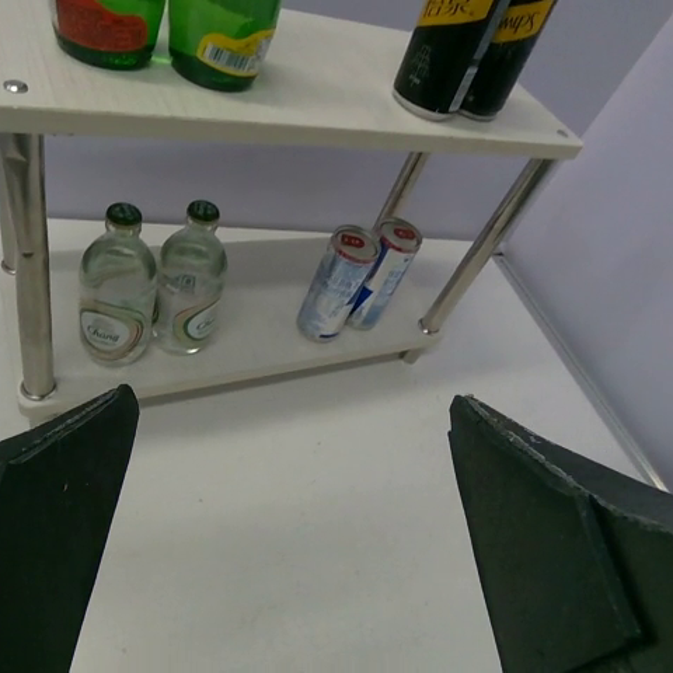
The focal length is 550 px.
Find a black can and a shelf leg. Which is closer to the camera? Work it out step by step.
Black can: pixel (453, 31), depth ≈ 38.9 cm
Shelf leg: pixel (17, 153), depth ≈ 31.1 cm
Comparison: 31.1 < 38.9
Closer to the camera: shelf leg
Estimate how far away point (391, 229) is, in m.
0.592
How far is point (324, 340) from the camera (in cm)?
63.4
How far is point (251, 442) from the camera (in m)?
0.598
